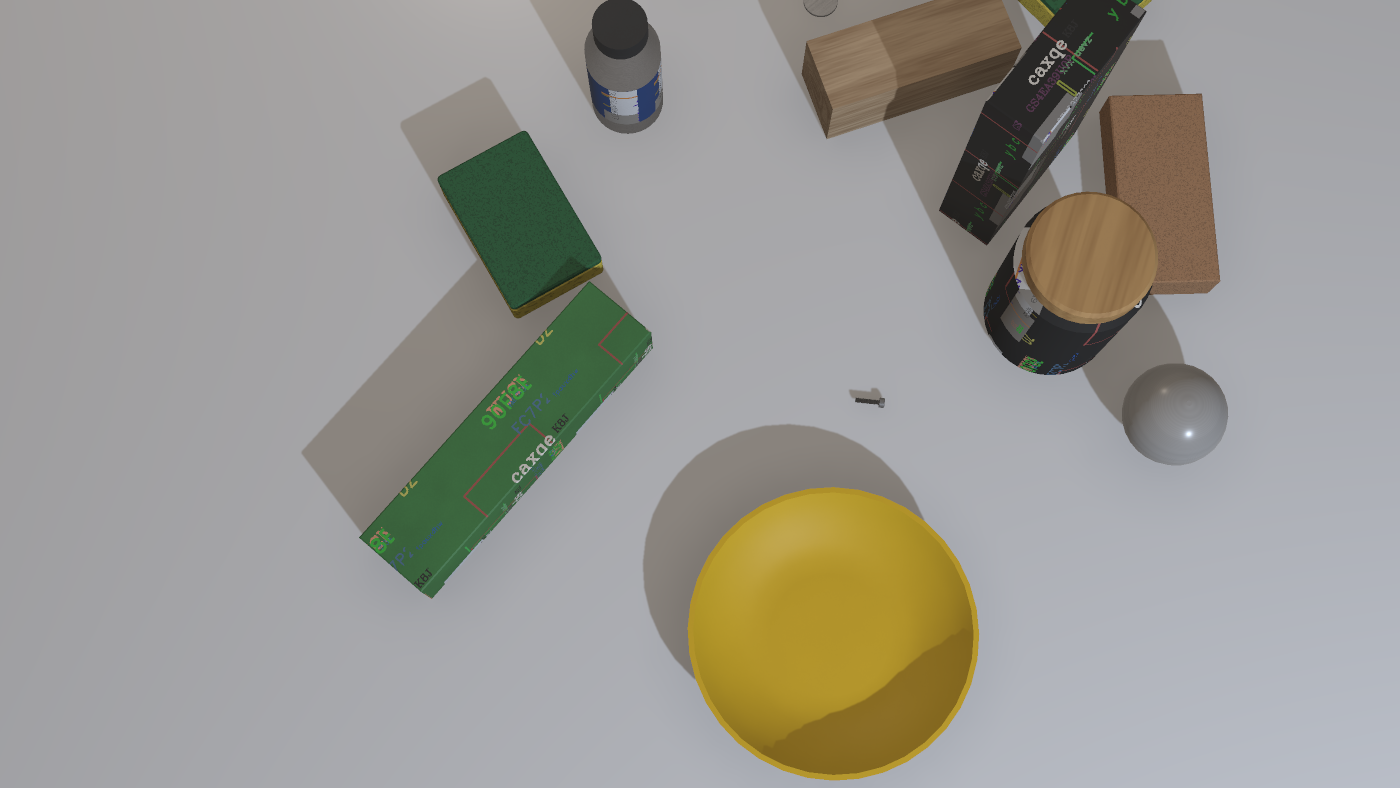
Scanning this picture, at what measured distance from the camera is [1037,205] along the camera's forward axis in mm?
990

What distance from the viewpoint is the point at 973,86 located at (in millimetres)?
997

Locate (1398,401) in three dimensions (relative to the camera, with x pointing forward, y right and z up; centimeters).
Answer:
(96.4, 40.0, -0.4)

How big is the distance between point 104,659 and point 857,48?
0.543m

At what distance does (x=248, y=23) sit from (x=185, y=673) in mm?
387

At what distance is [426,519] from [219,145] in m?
0.269

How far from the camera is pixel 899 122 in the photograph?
1001 millimetres

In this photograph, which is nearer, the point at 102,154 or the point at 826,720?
the point at 826,720

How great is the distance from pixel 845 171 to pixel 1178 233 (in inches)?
7.63

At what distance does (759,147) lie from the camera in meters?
0.997

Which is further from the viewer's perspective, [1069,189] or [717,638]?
[1069,189]

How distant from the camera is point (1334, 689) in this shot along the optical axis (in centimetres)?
92.8

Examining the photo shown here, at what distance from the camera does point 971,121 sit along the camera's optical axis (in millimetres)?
1001

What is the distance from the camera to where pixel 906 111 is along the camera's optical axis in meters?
0.999

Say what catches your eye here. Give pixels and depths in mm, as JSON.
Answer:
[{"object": "block", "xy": [907, 61], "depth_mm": 959}, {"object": "bottle", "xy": [624, 67], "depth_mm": 917}]

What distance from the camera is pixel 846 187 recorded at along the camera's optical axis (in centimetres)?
99.2

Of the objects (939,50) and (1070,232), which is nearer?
(1070,232)

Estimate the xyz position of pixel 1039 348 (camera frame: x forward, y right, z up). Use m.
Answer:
(0.915, 0.184, 0.025)
